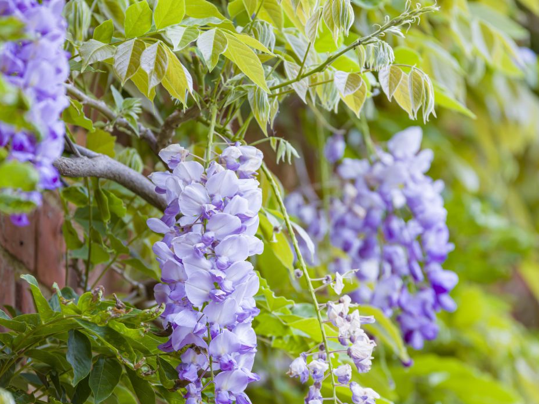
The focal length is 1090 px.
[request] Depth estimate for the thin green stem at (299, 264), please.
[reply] 81.4 centimeters
